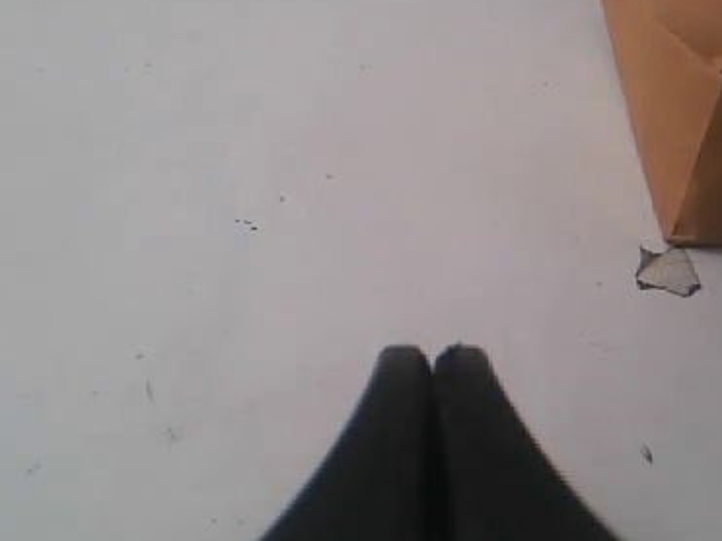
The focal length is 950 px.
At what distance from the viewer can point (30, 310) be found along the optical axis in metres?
0.30

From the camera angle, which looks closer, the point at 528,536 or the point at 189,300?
the point at 528,536

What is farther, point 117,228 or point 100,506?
point 117,228

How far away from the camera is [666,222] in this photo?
319 millimetres

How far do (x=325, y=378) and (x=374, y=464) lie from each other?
0.642 feet

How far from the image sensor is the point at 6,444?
27.3 centimetres

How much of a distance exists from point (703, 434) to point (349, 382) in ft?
0.33

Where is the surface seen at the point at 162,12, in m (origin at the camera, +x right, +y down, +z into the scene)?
(-0.087, -0.113, 0.417)

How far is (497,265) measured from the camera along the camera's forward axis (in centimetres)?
31.3

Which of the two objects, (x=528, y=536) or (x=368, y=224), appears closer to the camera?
(x=528, y=536)

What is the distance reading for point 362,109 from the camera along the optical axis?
14.52 inches

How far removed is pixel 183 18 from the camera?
1.355 ft

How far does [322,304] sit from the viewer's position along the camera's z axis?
0.996ft

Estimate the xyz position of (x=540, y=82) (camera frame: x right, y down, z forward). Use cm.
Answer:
(7.2, -7.6, 37.8)

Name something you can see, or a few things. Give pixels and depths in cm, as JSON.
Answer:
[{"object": "small torn scrap", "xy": [668, 273], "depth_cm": 30.9}]

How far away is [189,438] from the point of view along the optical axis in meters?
0.27

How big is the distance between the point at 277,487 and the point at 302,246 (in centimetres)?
8.7

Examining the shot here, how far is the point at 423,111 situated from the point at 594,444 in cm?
15.3
